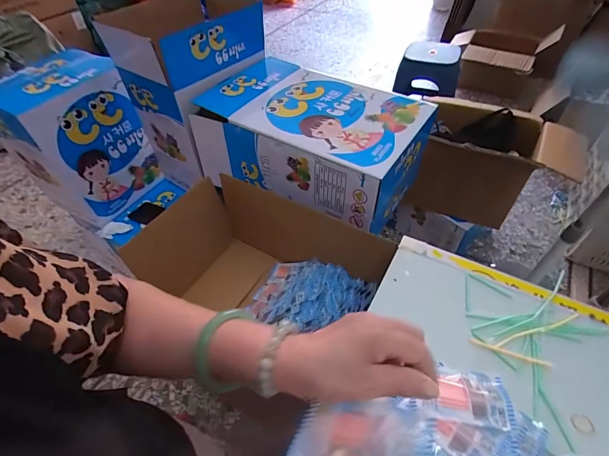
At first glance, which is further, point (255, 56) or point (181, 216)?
point (255, 56)

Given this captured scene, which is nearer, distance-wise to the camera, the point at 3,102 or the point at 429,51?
the point at 3,102

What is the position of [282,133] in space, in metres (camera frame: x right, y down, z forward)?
(-0.045, -0.195, 0.683)

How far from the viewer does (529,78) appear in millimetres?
1987

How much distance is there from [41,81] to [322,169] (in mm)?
726

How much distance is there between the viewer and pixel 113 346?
0.978 ft

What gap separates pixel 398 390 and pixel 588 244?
133.3cm

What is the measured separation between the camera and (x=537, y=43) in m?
1.84

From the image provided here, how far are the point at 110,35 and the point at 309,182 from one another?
1.835 feet

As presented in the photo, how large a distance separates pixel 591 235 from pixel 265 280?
1179 millimetres

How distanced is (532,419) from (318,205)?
488 mm

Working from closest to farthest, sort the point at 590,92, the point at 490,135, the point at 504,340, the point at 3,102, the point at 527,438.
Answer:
1. the point at 527,438
2. the point at 504,340
3. the point at 3,102
4. the point at 490,135
5. the point at 590,92

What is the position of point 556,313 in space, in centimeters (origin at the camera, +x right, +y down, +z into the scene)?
(34.3, 11.6, 45.0)

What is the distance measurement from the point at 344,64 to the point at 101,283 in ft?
8.16

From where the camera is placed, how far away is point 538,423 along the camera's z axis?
1.201 feet

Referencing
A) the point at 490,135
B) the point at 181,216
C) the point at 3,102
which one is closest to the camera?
the point at 181,216

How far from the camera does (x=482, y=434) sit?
33.4 cm

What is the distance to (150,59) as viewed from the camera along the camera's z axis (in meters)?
0.71

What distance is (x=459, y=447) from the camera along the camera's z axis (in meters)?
0.33

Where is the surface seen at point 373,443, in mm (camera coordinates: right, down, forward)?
(48, 152, 233)

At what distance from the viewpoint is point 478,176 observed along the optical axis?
3.383 ft

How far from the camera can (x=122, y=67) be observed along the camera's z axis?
2.652 ft

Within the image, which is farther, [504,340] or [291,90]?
[291,90]
